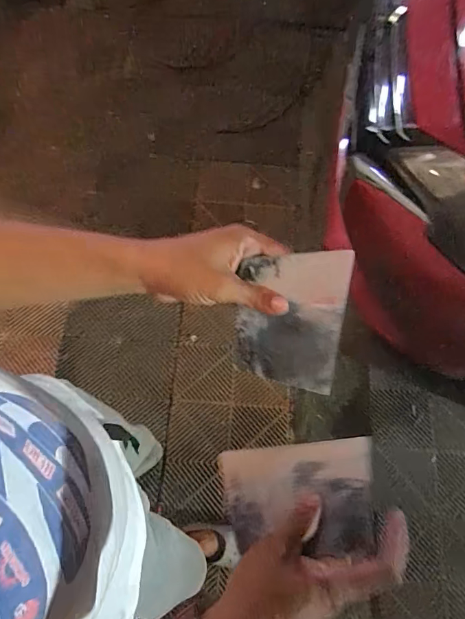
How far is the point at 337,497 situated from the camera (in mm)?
369

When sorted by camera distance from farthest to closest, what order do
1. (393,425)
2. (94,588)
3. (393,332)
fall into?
(393,425)
(393,332)
(94,588)

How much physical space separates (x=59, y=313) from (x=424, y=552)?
140.4cm

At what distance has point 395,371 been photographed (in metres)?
1.333

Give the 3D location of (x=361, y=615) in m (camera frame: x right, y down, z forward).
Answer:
(0.387, 0.920, 1.209)

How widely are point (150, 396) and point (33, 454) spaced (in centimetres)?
116.0

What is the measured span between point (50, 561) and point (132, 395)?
118.2 cm

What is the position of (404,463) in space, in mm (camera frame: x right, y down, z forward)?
(558, 500, 1323)

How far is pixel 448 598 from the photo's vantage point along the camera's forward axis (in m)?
1.166

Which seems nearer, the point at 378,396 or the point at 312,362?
the point at 312,362

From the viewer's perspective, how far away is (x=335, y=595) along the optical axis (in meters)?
0.305

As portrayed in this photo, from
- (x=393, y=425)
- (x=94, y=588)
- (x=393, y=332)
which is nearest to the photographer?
(x=94, y=588)

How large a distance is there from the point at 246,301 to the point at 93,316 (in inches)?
48.03

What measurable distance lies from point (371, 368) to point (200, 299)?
1.121m

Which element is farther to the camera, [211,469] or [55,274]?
[211,469]

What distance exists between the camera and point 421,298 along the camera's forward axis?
1131mm

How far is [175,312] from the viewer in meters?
1.496

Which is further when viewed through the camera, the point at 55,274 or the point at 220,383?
the point at 220,383

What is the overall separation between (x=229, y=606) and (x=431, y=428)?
1.221 m

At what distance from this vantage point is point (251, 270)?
1.291 feet

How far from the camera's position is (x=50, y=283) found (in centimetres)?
38.5

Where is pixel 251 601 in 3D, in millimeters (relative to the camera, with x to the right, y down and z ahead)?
(15, 221, 308)

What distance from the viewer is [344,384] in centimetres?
141.0
